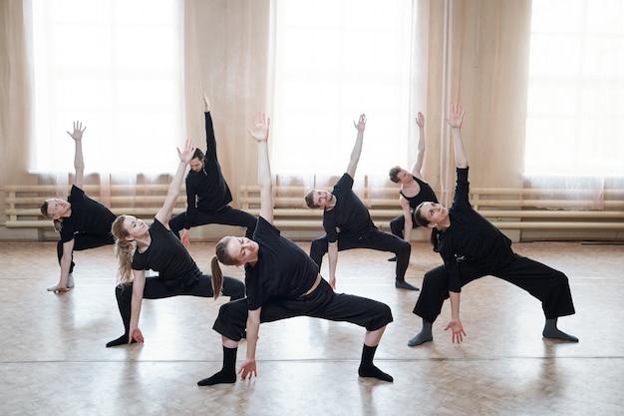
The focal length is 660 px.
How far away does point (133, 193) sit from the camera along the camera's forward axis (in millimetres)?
7238

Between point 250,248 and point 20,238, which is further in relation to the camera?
point 20,238

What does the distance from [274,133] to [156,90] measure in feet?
4.49

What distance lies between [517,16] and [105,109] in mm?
4610

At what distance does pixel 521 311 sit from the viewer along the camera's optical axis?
15.4 feet

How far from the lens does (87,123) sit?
7.18m

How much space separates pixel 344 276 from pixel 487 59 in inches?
126

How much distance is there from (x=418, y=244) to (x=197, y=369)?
14.1ft

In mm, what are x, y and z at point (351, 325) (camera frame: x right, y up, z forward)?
(262, -783, 4402)

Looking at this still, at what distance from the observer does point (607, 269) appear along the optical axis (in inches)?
242

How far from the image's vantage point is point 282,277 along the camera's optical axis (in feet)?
10.5

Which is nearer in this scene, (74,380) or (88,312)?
(74,380)

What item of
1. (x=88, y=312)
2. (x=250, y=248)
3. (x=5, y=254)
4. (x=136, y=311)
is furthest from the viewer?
(x=5, y=254)

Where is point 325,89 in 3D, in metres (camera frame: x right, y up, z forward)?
(0.15, 1.31, 7.29)

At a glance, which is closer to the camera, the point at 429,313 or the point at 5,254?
the point at 429,313

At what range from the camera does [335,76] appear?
23.9 feet

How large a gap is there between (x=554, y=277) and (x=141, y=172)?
4.78 m

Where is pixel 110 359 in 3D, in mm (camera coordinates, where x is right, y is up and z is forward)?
(-1133, -851, 3713)

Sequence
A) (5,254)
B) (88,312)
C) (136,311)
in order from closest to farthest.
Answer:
(136,311)
(88,312)
(5,254)

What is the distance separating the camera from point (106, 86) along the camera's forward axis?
713cm

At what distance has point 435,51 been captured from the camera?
731cm

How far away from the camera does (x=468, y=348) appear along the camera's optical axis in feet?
12.8

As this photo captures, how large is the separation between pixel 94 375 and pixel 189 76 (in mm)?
4392
